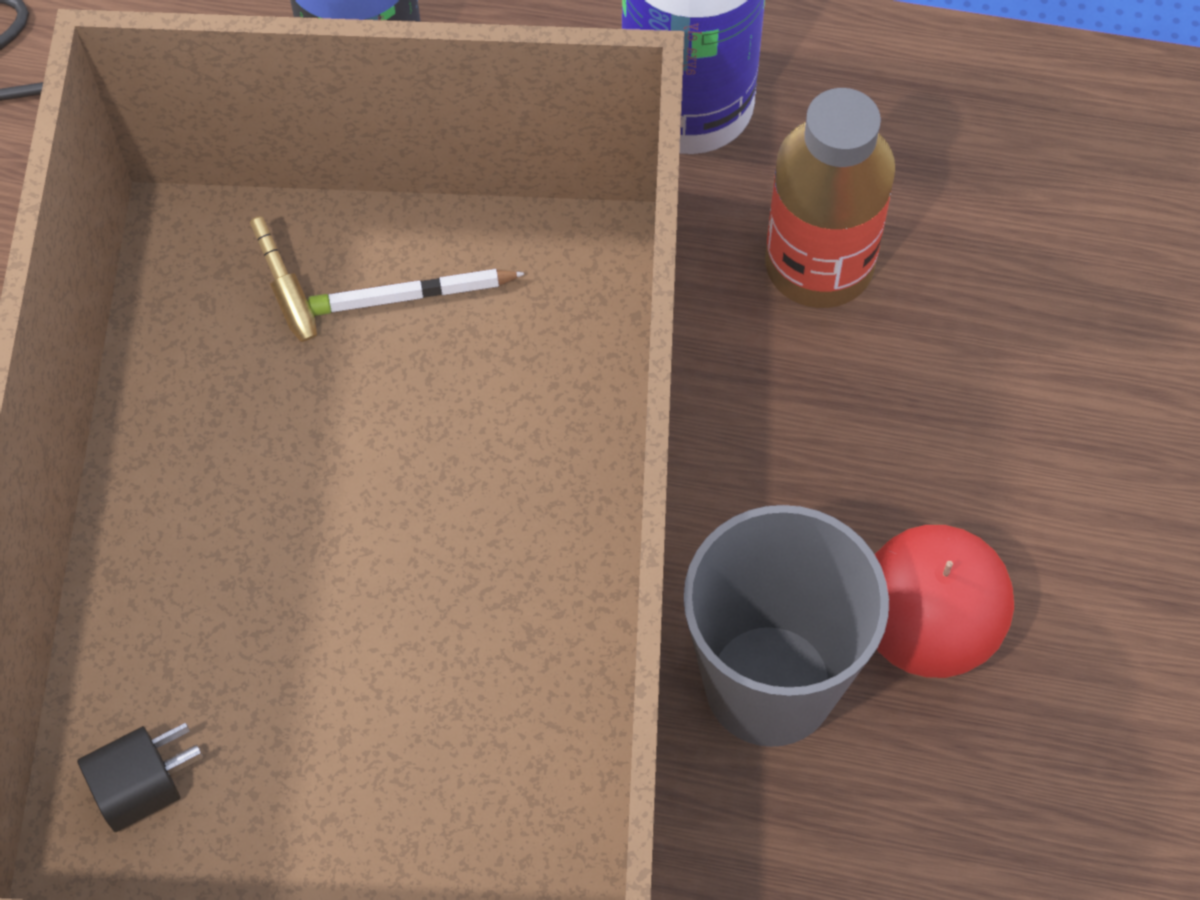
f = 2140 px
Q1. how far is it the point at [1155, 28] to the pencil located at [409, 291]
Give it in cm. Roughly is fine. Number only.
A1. 111

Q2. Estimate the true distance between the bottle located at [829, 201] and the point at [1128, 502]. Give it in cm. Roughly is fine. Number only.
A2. 18

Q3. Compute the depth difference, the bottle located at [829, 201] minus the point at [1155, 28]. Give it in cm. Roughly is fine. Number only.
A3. -97

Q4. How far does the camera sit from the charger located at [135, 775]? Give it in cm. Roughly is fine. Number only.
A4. 84

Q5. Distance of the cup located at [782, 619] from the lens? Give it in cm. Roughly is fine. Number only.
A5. 88

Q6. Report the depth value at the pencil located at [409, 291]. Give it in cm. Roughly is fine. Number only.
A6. 95

